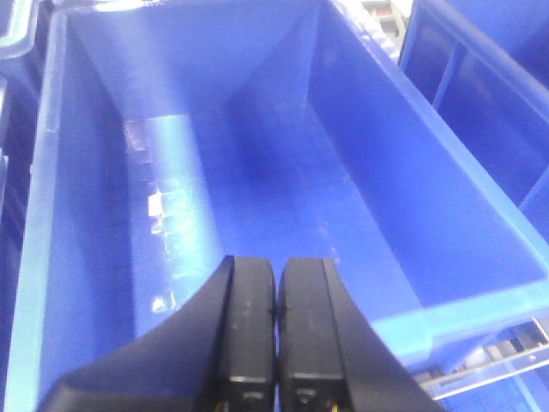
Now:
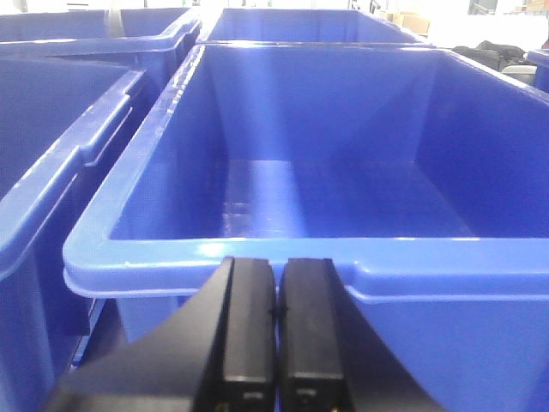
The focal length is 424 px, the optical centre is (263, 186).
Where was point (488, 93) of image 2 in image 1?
[362, 61]
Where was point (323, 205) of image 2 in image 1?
[224, 170]
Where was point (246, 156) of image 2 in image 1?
[141, 116]
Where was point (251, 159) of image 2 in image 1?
[147, 118]
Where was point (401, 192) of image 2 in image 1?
[295, 141]
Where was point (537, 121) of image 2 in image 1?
[398, 107]
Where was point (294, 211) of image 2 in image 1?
[197, 183]
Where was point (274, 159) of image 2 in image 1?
[172, 114]
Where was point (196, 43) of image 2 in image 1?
[54, 8]
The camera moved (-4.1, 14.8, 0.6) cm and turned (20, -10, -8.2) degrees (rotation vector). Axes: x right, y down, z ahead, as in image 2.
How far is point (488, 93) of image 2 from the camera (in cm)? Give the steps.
Same point in image 1: (362, 61)
Lens distortion: small
With the camera's turn undone = (362, 61) rotated by (-20, 10, 8.2) degrees = (447, 231)
Shift in y = 231 - 93 = 138 px
Pixels from centre = 231 - 186 = 45 px
Depth = (focal length * move down - pixels from centre * move ahead) / shift = (424 * 14.8 - 45 * 0.6) / 138 = (6275.2 - 27) / 138 = 6248.2 / 138 = 45.3 cm
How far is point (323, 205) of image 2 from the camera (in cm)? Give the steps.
Same point in image 1: (224, 170)
Lens distortion: small
With the camera's turn undone = (224, 170) rotated by (-20, 10, 8.2) degrees = (290, 322)
Shift in y = 322 - 205 = 117 px
Pixels from centre = 322 - 186 = 136 px
Depth = (focal length * move down - pixels from centre * move ahead) / shift = (424 * 14.8 - 136 * 0.6) / 117 = (6275.2 - 81.6) / 117 = 6193.6 / 117 = 52.9 cm
